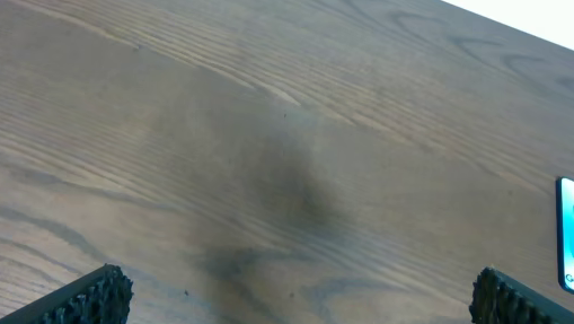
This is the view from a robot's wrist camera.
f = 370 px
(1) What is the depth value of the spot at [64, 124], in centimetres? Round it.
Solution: The spot at [64, 124] sits about 39 centimetres away.
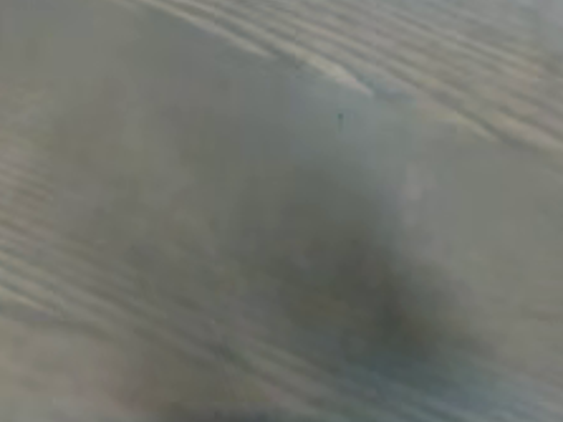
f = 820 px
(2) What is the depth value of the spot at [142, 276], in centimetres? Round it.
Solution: The spot at [142, 276] sits about 39 centimetres away.
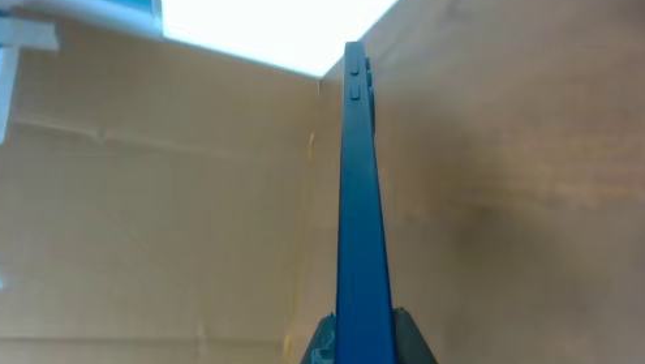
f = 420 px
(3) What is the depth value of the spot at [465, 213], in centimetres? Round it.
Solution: The spot at [465, 213] sits about 42 centimetres away.
